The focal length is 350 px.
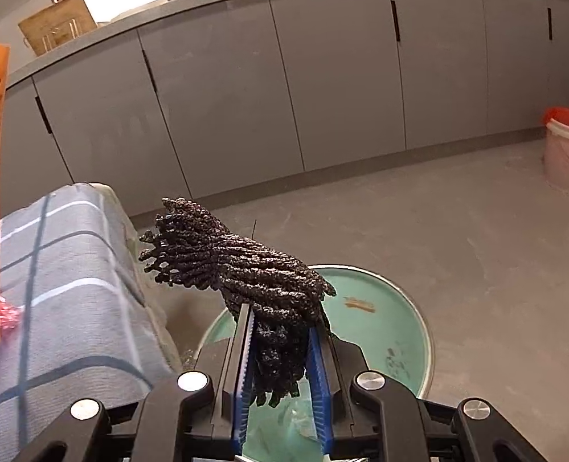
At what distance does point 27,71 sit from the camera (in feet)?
2.89

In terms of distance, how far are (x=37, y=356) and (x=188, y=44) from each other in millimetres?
1021

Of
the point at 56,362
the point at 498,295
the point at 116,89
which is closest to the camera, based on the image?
the point at 56,362

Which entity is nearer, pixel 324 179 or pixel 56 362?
pixel 56 362

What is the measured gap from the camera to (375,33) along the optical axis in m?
1.01

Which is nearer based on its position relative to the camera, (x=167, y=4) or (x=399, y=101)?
(x=167, y=4)

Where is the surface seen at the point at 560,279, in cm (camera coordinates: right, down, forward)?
(74.3, 13.3, 72.6)

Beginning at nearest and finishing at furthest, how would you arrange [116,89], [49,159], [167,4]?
[167,4] < [116,89] < [49,159]

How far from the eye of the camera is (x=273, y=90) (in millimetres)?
1090

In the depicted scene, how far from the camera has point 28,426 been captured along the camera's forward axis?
6.07 inches

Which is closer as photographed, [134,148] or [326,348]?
[326,348]

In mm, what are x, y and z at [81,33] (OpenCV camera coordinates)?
(-898, -881, 1193)

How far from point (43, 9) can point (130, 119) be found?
844mm

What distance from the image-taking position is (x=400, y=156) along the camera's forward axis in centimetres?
129.1

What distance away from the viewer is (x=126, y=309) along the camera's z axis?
28.9 centimetres

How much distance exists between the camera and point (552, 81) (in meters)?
1.15

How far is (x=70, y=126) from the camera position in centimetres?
103.1

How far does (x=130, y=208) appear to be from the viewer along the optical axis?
1247 millimetres

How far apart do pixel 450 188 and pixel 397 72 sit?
0.45 m

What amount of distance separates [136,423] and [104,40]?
118.8cm

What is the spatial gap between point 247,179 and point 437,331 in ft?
2.72

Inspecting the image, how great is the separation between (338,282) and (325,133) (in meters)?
0.92

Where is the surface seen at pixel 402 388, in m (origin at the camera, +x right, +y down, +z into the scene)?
(0.027, 0.036, 0.072)
